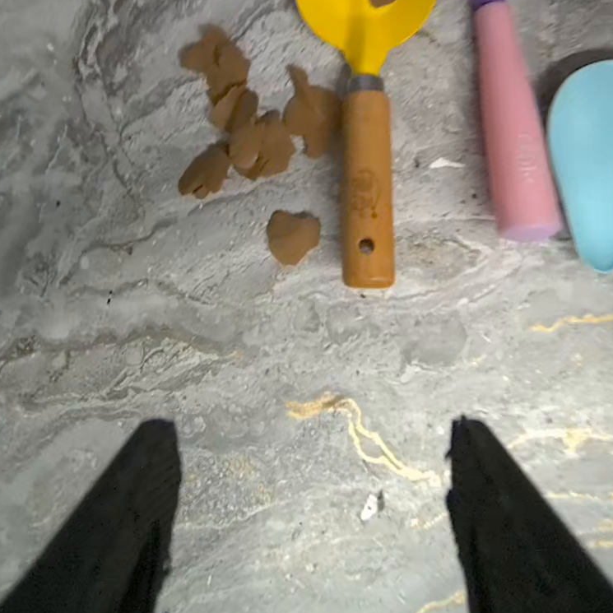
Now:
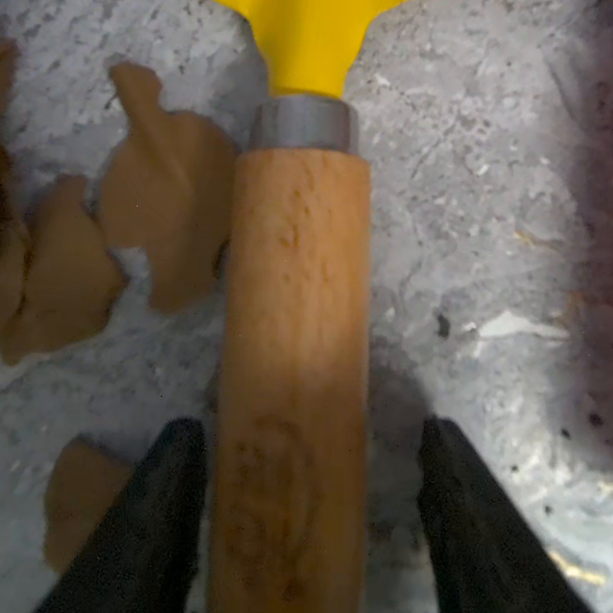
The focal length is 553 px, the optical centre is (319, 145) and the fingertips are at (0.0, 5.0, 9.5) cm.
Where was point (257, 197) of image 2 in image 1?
[354, 107]
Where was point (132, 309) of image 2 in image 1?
[297, 161]
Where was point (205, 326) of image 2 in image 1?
[326, 166]
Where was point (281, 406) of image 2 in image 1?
[367, 166]
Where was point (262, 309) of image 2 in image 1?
[358, 139]
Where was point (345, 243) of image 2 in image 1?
[384, 121]
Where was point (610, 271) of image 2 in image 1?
[477, 142]
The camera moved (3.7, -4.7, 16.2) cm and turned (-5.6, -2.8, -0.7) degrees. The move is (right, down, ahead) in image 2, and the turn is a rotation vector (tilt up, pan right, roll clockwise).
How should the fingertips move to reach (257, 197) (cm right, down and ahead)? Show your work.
In image 1: (354, 107)
Lens distortion: small, but non-square pixels can throw off triangulation
Depth by eye ≈ 8.3 cm
Right of the camera = (x - centre x) * depth / focal length = (257 - 319) * 8.3 / 553 = -0.9 cm
Down from the camera = (y - centre y) * depth / focal length = (197 - 145) * 8.3 / 553 = 0.8 cm
From the fingertips = (right, down, depth) - fingertips = (-0.9, 0.8, 8.3) - (0.0, 5.0, 9.5) = (-0.9, -4.2, -1.2) cm
Is that point where the fingertips would close? no
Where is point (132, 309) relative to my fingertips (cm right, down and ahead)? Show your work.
In image 1: (297, 161)
Lens distortion: small
With the camera's turn undone = (297, 161) rotated by (5.6, 2.8, 0.7) degrees = (324, 107)
Parallax in y = 107 - 309 = -202 px
Pixels from centre = 107 - 145 = -38 px
Depth = (focal length * move down - pixels from centre * move ahead) / parallax = (553 * (-4.7) - (-38) * 16.2) / (-202) = (-2599.1 - (-615.6)) / (-202) = -1983.5 / (-202) = 9.8 cm
Right of the camera ≈ -3.3 cm
Down from the camera ≈ 2.7 cm
From the fingertips = (right, down, depth) - fingertips = (-3.3, 2.7, 9.8) - (0.0, 5.0, 9.5) = (-3.3, -2.3, 0.3) cm
Is that point where the fingertips would close? no
